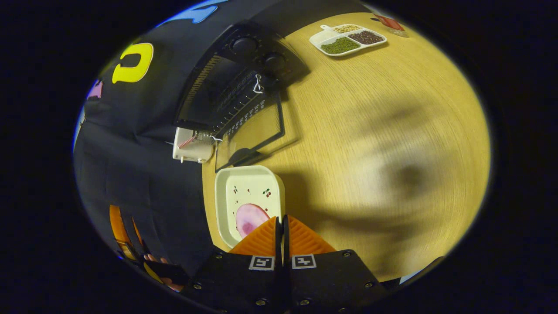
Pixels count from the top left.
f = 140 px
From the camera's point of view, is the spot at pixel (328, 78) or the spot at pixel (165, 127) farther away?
the spot at pixel (165, 127)
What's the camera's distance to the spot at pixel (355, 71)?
5 inches
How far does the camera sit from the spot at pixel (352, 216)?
5 inches
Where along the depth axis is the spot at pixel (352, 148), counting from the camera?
6 inches
